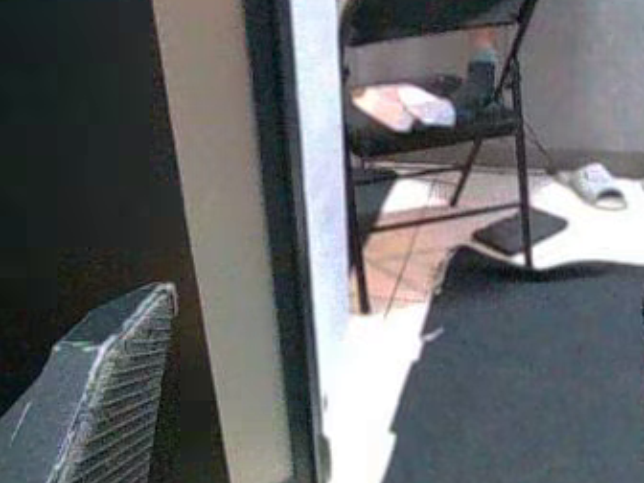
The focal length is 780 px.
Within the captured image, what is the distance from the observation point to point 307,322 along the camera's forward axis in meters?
1.089

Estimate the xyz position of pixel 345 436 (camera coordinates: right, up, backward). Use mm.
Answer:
(40, -326, -1333)

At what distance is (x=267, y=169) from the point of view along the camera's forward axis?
0.978 metres

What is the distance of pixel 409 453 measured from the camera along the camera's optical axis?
4.233ft

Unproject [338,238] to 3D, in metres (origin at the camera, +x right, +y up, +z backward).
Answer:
(0.025, 0.005, -1.220)

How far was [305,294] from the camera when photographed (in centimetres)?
106.7

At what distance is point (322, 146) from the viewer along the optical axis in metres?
1.108

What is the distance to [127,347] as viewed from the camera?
0.303 ft

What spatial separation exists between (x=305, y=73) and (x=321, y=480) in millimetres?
617

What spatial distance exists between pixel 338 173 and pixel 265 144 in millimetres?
248

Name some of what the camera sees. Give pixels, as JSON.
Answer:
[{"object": "folding chair", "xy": [439, 73]}]

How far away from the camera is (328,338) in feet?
3.919

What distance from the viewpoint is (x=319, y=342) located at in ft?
3.757
